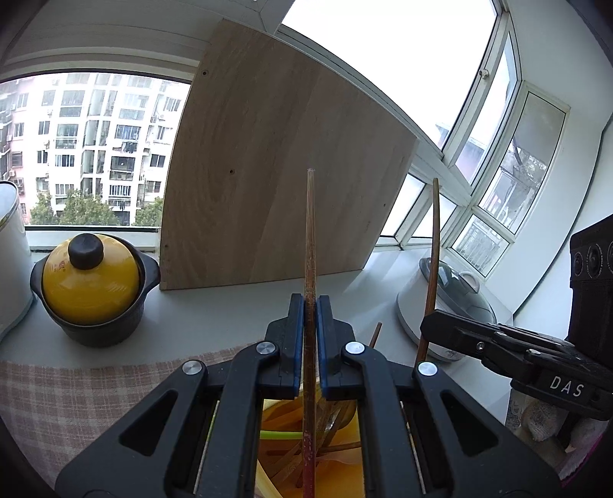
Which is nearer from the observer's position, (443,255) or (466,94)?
(466,94)

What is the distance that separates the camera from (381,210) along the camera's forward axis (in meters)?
0.593

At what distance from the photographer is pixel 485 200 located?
1.302m

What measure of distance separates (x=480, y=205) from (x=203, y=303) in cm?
174.9

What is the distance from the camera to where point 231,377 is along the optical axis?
62mm

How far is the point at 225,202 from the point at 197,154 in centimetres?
8.5

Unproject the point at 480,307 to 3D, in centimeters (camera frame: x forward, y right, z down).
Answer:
(44.5, 41.9, 15.9)

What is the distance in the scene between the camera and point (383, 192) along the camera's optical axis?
0.561 metres

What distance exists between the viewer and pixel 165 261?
0.312m

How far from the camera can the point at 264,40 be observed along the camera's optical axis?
8.84 inches

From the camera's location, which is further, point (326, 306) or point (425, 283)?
point (425, 283)

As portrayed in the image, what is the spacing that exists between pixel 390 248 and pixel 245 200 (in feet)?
2.540

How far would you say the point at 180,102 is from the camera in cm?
29.1

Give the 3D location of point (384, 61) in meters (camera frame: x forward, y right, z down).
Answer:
(0.446, 0.194, -0.459)

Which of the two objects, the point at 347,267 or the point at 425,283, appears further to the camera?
the point at 347,267

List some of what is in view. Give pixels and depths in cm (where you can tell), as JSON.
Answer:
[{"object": "wooden board", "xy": [276, 172], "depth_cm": 35.7}, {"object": "green utensil", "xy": [280, 435], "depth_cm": 11.1}, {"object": "brown wooden chopstick", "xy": [309, 238]}, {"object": "yellow-lidded black pot", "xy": [92, 284]}]

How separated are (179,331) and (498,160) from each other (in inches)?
72.93

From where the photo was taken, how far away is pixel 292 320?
9.6cm
